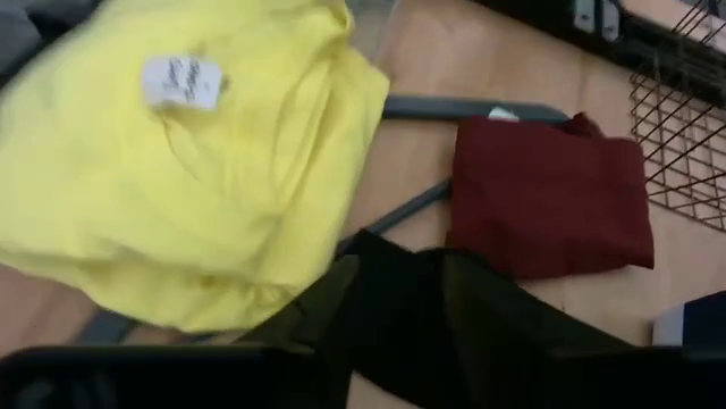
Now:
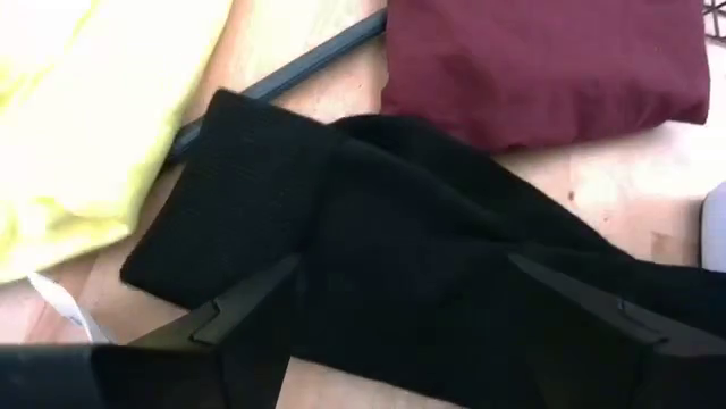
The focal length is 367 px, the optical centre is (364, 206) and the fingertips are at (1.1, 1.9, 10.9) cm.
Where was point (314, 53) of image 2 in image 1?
[408, 207]
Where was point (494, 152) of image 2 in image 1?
[514, 277]
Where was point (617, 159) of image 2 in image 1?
[595, 289]
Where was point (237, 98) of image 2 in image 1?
[369, 234]
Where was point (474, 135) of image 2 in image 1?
[502, 266]
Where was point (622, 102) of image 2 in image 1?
[594, 250]
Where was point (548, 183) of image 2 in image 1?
[549, 299]
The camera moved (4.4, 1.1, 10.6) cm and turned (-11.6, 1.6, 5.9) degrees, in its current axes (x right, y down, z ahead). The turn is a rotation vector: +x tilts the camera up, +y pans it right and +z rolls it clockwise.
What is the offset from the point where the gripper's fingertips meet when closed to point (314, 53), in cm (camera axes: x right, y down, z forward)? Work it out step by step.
Match in image 1: (408, 207)
Lens distortion: small
With the camera's turn undone = (408, 207) rotated by (11.6, -1.6, -5.9) degrees = (394, 128)
Disparity in x = 394 − 314 = 80 px
Pixels from centre = 394 − 364 = 30 px
Depth = (focal length × move right − pixels from centre × move ahead) / disparity = (367 × 4.4 − 30 × 10.6) / 80 = (1614.8 − 318) / 80 = 1296.8 / 80 = 16.2 cm
Right of the camera = (x − centre x) × depth / focal length = (314 − 364) × 16.2 / 367 = -2.2 cm
Down from the camera = (y − centre y) × depth / focal length = (53 − 206) × 16.2 / 367 = -6.8 cm
Offset = (right, down, depth) − fingertips = (-2.2, -6.8, 16.2) − (1.1, 1.9, 10.9) = (-3.3, -8.7, 5.3) cm
If I closed now, would that point be between the fingertips? no
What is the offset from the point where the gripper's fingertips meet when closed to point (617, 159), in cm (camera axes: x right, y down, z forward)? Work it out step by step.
Match in image 1: (595, 289)
Lens distortion: small
With the camera's turn undone = (595, 289) rotated by (11.6, -1.6, -5.9) degrees = (580, 190)
Disparity in x = 580 − 617 = -37 px
Pixels from centre = 580 − 364 = 216 px
Depth = (focal length × move right − pixels from centre × move ahead) / disparity = (367 × 4.4 − 216 × 10.6) / (-37) = (1614.8 − 2289.6) / (-37) = -674.8 / (-37) = 18.2 cm
Right of the camera ≈ 12.8 cm
Down from the camera ≈ -2.4 cm
Offset = (right, down, depth) − fingertips = (12.8, -2.4, 18.2) − (1.1, 1.9, 10.9) = (11.7, -4.3, 7.3) cm
If I closed now, would that point be between the fingertips? no
